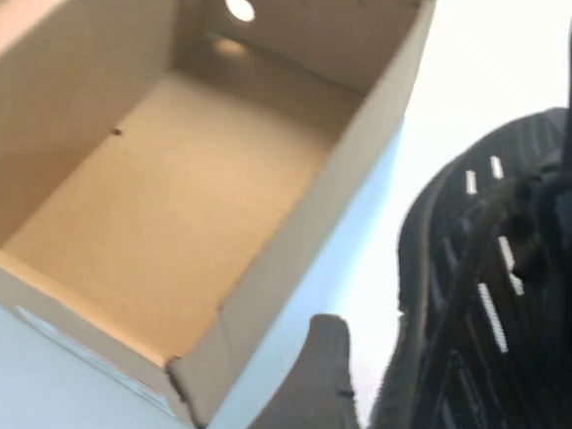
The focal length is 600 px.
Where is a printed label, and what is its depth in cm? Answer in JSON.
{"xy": [37, 322], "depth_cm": 36.8}
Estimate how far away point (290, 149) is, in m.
0.49
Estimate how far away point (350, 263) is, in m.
0.45
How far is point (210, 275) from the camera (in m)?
0.43
